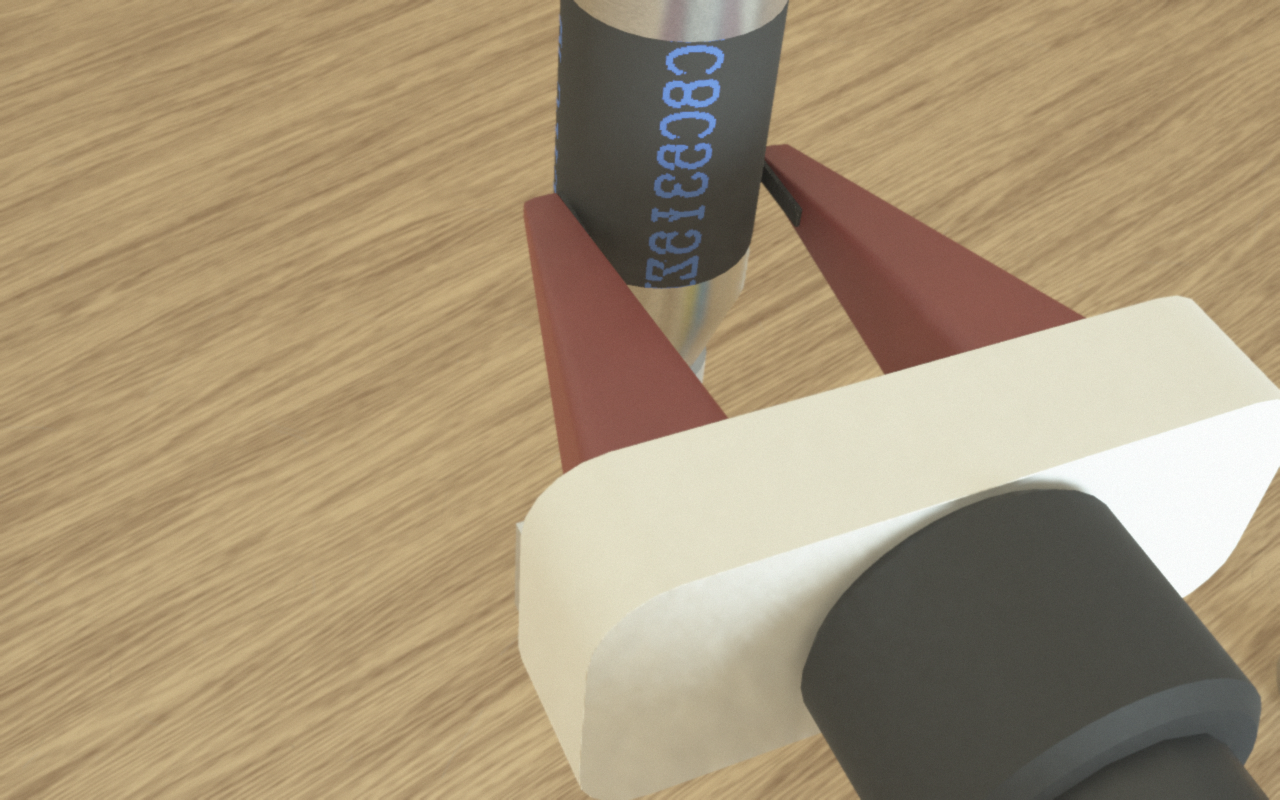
Operator: Please identify which of the bottle located at (669, 146) and pixel (975, 720) is nearest the camera.
Robot: Pixel (975, 720)
Operator: Between pixel (1107, 765) and pixel (1166, 512), which is further from where the shot was taken?
Robot: Pixel (1166, 512)
Operator: Distance of the bottle located at (669, 146) relative to pixel (918, 278), in cm? A rough figure will do. Say it as you would aloud.
Robot: Five centimetres
Operator: Quick one: depth of pixel (756, 427), in cm? A rough figure will do. Say it as you would aloud.
Robot: Twenty-four centimetres
Operator: Could you estimate how far pixel (514, 223) is from the camera, in cm? A rough figure will do. Say it as you would aloud.
Robot: Eighty-three centimetres
Operator: Looking at this photo, what's the depth of pixel (698, 369), in cm? A rough figure will do. Say it as you would aloud.
Robot: Thirty-five centimetres
Operator: How far is pixel (918, 278) from me, looking through this camera, in cm? A rough figure will do. Say it as you would aloud.
Robot: Twenty-nine centimetres
